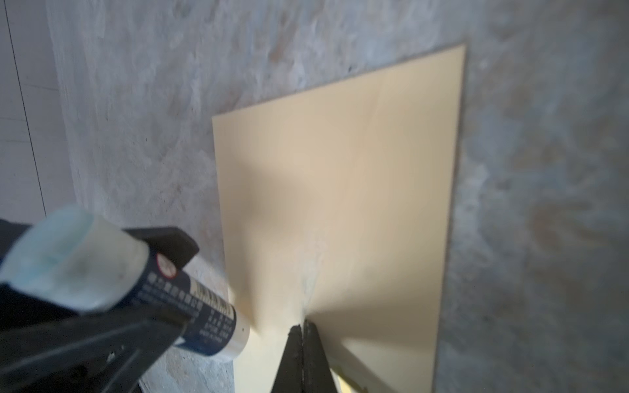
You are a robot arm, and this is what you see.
<question>Can you tell me whether pixel [142, 82] or pixel [308, 235] is closer to the camera?</question>
<answer>pixel [308, 235]</answer>
<question>camera to pixel [222, 31] distance pls
(in metres) No need to be exact.</question>
<answer>0.11 meters</answer>
<question>Checking: how far is pixel [80, 132] from my camera right now in metres? No need to be exact.</question>
<answer>0.33 meters</answer>
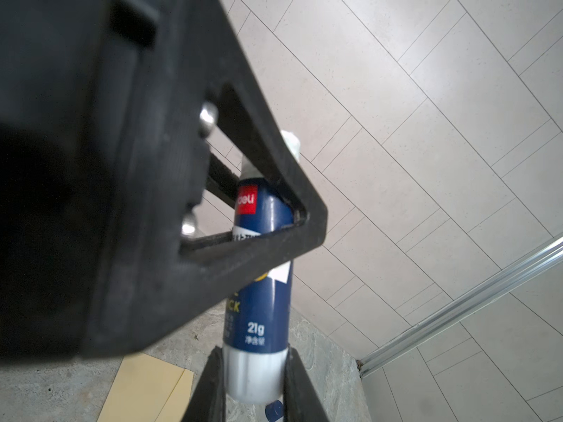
<question>Can you tell me whether pixel [522, 241] or pixel [287, 204] is closer to the camera?</question>
<answer>pixel [287, 204]</answer>
<question>camera to pixel [266, 334] distance pls
(in metres) No need to be exact.</question>
<answer>0.08 meters</answer>
<question>Checking: how far is pixel [328, 82] from my camera right now in metres? No need to be exact.</question>
<answer>0.57 meters</answer>
